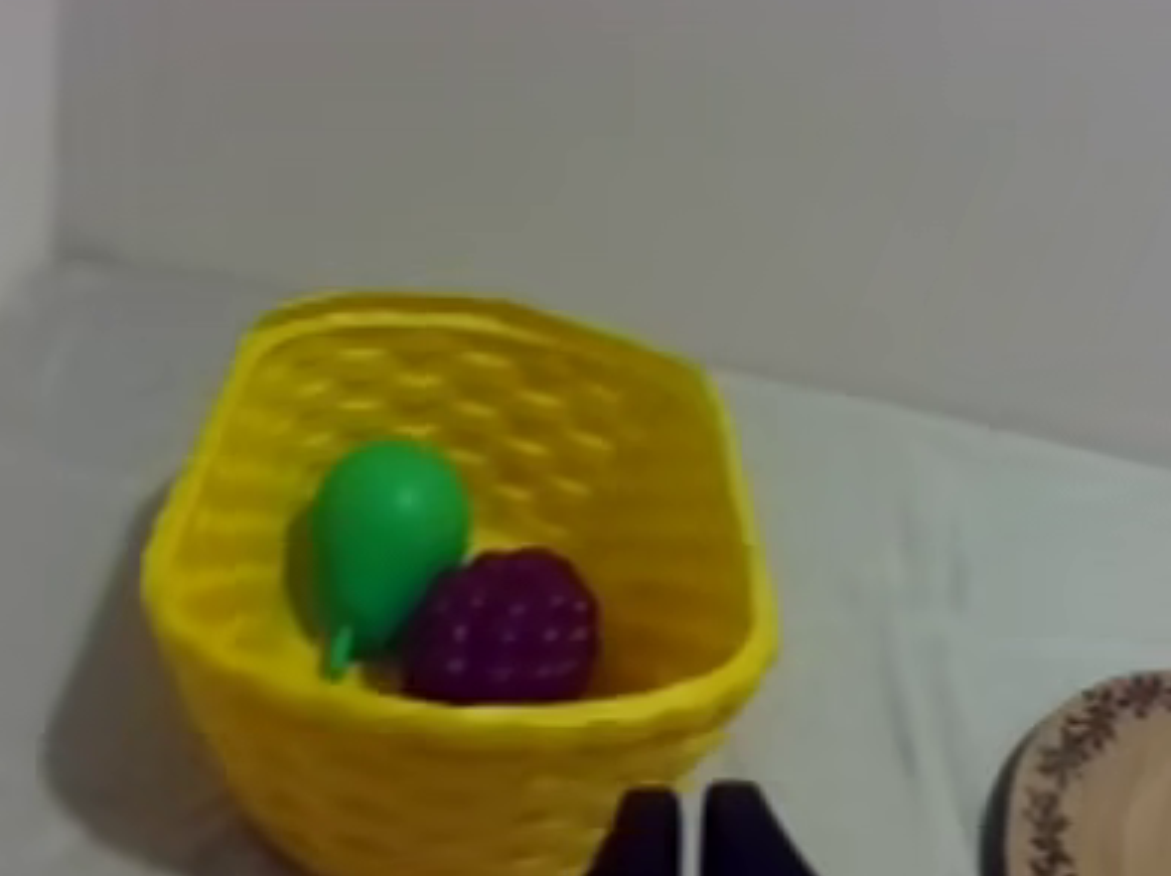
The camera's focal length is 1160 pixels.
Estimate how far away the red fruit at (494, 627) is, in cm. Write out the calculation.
Actual size ≈ 6.7 cm
Edge pixels: (409, 627), (597, 627)
Size in pixels = 597 - 409 = 188 px
Depth = focal length × actual size / size in pixels = 1160 × 6.7 / 188 = 41.3 cm
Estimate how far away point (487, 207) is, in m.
0.653
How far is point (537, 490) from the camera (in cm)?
49.6
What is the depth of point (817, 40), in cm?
59.6
